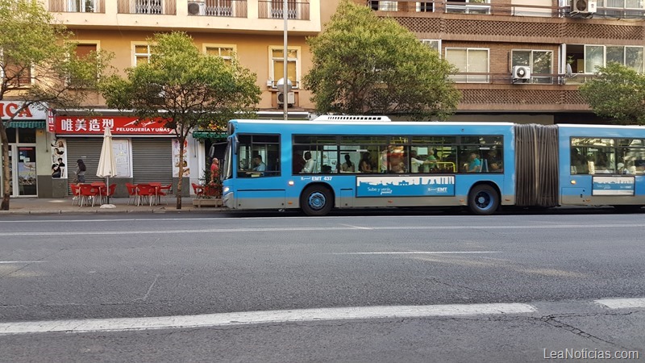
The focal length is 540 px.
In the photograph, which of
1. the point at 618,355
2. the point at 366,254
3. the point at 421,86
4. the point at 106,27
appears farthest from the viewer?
the point at 106,27

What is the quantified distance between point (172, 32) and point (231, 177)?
6707 mm

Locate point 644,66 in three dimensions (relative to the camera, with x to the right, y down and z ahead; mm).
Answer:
(15196, -5420, 25562)

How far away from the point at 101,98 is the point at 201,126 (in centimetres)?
705

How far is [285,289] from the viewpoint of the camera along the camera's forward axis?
619 cm

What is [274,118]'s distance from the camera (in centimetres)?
2388

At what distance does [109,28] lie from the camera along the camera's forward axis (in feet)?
75.0

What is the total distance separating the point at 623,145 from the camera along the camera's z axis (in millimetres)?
17406

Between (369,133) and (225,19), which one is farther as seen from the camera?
(225,19)

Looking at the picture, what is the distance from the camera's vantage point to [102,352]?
4289 millimetres

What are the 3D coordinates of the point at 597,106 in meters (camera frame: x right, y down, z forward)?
(10.92, -2.96, 21.48)

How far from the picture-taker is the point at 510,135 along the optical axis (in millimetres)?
17188

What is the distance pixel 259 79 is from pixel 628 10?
58.5 feet

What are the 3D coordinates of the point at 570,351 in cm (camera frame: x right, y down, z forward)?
(198, 136, 434)

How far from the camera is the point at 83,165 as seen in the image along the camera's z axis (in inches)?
859

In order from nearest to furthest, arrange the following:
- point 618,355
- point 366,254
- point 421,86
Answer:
point 618,355
point 366,254
point 421,86

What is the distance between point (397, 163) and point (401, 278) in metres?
10.1

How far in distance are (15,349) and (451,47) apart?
75.8 feet

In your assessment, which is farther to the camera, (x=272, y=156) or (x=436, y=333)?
(x=272, y=156)

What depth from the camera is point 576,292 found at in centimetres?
616

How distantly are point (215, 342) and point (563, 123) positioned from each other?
2590cm

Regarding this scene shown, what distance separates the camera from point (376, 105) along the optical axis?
2038 cm

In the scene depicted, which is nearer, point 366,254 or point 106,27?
point 366,254
